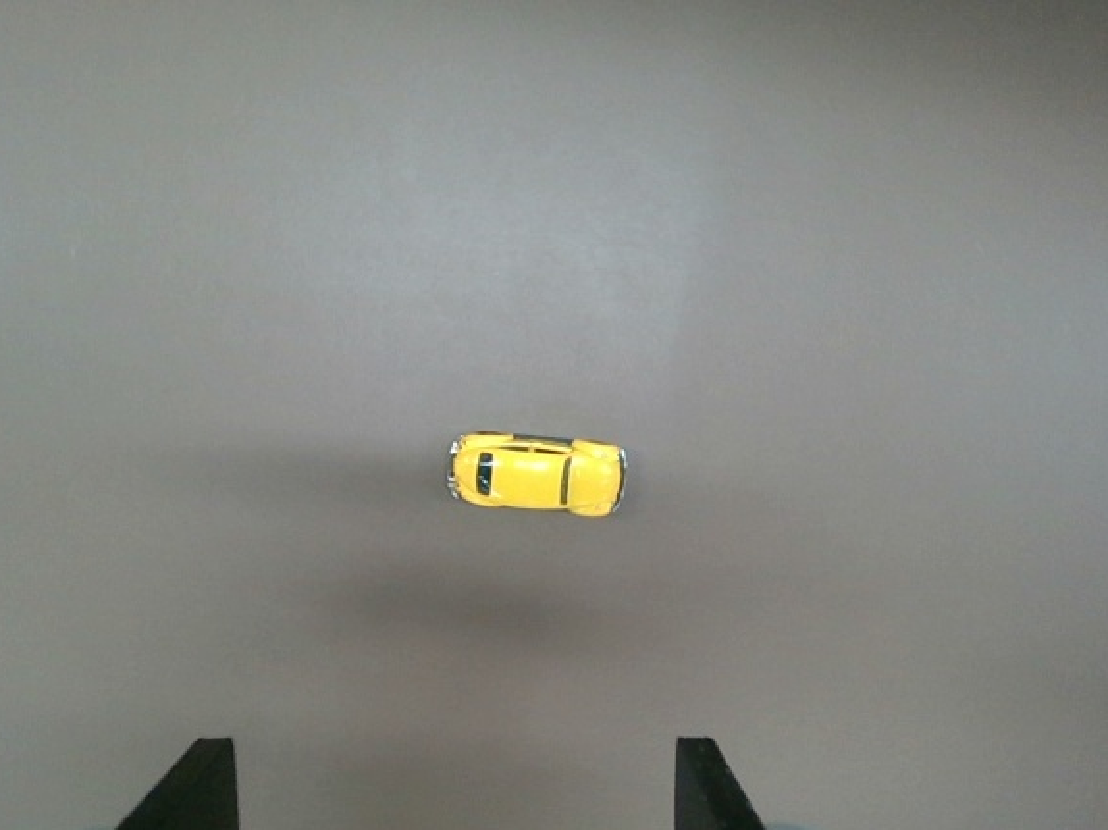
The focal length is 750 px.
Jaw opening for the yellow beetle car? 4.3 cm
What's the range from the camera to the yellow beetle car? 44.1 cm
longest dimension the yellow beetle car 10.9 cm
